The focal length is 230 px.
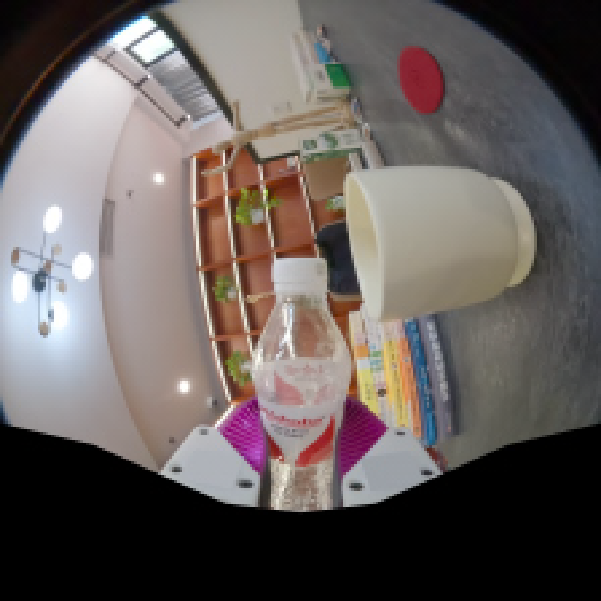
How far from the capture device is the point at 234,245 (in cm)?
244.6

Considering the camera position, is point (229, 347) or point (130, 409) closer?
point (130, 409)

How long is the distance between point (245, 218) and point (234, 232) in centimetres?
26.8

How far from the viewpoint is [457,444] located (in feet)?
0.647

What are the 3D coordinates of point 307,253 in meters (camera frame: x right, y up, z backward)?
(0.059, 0.474, -2.381)

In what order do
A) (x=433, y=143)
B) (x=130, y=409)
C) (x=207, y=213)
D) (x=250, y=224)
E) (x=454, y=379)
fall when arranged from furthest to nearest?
(x=207, y=213), (x=250, y=224), (x=130, y=409), (x=454, y=379), (x=433, y=143)

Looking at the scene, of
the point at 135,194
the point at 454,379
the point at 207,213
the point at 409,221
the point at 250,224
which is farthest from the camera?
the point at 207,213

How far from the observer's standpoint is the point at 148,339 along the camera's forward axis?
66.31 inches

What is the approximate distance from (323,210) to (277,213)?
496mm

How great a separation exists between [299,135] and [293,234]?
1347 millimetres

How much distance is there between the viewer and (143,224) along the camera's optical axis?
68.60 inches

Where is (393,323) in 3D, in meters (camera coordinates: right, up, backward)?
(0.130, -0.034, -0.316)

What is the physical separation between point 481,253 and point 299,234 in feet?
7.971

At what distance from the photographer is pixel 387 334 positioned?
31.7 cm

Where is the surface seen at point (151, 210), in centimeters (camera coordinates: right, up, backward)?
(-149.3, 88.8, -185.9)

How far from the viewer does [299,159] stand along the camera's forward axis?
2282 millimetres

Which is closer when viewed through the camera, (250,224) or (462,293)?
(462,293)

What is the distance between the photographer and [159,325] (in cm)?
184.7

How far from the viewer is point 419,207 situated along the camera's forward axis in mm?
85

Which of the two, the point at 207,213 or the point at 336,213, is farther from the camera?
the point at 207,213

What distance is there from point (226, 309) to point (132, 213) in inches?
58.82

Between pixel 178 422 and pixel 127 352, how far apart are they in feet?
2.771

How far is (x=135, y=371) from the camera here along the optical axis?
4.736 feet
